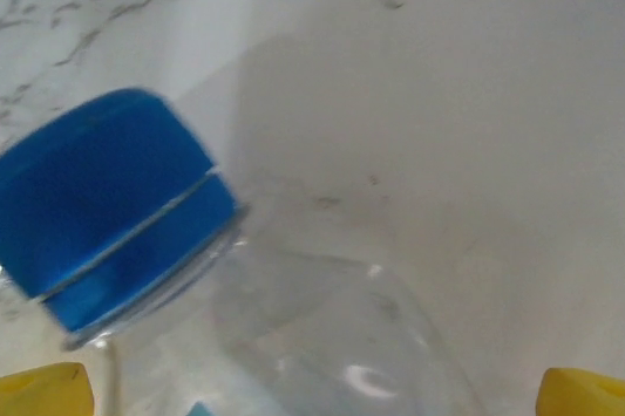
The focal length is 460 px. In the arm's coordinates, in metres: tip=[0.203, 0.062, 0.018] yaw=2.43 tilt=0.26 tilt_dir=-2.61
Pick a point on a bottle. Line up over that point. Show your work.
Bottle: pixel (270, 367)
Spot straight below the gripper: (312, 368)
Offset right in the image ≈ -0.009 m
Offset up in the image ≈ 0.000 m
Image right, in the arm's axes = (cos(yaw), sin(yaw)) = (cos(2.43), sin(2.43)) = (-0.757, 0.653)
Image up, in the arm's axes = (-sin(yaw), cos(yaw)) = (-0.653, -0.757)
Move = offset right × image right + offset up × image up = -0.009 × (-0.757, 0.653) + 0.000 × (-0.653, -0.757) = (0.007, -0.006) m
Target = tip + move = (0.203, 0.062) + (0.007, -0.006) = (0.210, 0.056) m
Length of the move = √(0.007² + (-0.006)²) = 0.009 m
Lined up before the move (within 0.02 m)? 0.009 < 0.02, so yes
